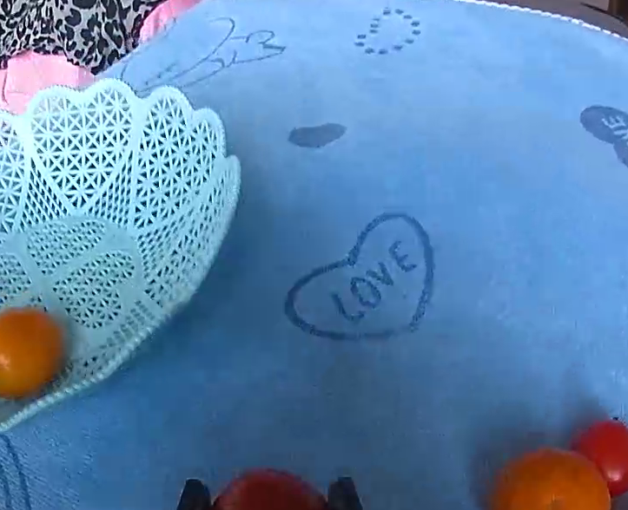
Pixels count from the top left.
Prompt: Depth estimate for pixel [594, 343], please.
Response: roughly 8.1 inches

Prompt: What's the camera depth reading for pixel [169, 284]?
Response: roughly 9.1 inches

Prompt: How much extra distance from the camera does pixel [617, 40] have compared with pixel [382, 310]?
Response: roughly 7.0 inches

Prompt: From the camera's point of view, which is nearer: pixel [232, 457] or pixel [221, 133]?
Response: pixel [232, 457]

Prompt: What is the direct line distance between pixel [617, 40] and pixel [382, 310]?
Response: roughly 14.9 inches

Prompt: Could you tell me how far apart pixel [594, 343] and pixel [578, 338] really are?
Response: roughly 0.3 inches

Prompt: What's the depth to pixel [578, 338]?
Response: roughly 8.2 inches

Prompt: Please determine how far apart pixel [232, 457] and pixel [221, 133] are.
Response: roughly 5.5 inches

